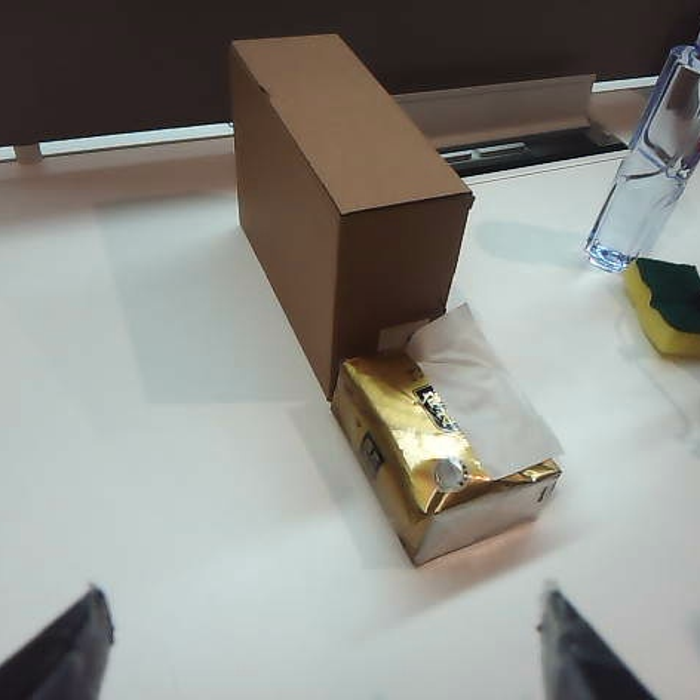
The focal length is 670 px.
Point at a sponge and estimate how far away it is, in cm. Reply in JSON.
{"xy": [662, 288], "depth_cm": 62.1}
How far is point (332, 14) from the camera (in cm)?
68.1
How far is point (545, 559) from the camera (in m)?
0.443
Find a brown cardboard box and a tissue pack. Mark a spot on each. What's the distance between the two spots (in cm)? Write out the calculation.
Brown cardboard box: at (352, 209), depth ~ 39.1 cm
Tissue pack: at (444, 503), depth ~ 39.6 cm
Offset across the image ~ 18.0 cm
Depth offset = 39.6 - 39.1 = 0.5 cm
Straight-line distance = sqrt(offset across the image**2 + depth offset**2) = sqrt(18.0**2 + 0.5**2) = 18.0 cm
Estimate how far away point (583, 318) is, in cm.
62.3
